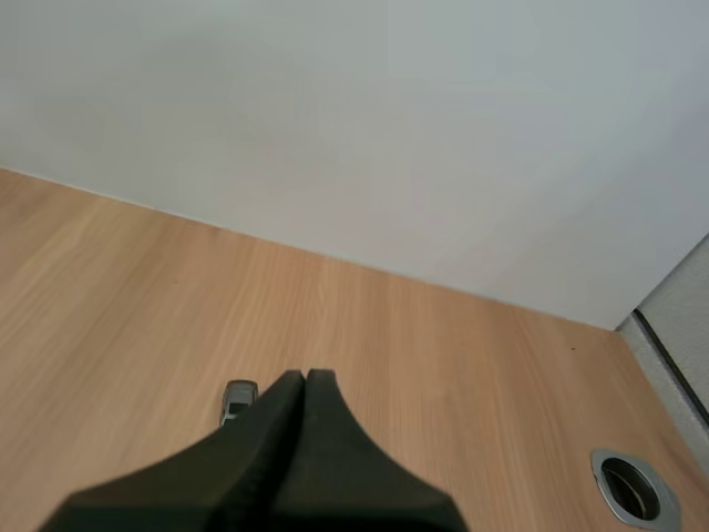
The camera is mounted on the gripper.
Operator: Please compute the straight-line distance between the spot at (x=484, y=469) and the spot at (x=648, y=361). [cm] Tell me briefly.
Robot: Straight line: 31 cm.
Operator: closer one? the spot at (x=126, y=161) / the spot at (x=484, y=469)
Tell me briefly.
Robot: Going with the spot at (x=484, y=469).
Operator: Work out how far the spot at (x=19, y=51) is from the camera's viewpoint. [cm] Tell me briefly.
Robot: 39 cm from the camera.
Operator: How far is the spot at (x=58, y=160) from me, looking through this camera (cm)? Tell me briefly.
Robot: 46 cm from the camera.
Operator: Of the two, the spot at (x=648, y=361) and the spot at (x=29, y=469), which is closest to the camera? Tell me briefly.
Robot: The spot at (x=29, y=469).
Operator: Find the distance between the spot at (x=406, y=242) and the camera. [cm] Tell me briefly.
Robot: It's 51 cm away.
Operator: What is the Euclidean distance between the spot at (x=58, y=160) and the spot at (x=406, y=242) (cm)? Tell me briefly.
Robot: Looks like 39 cm.
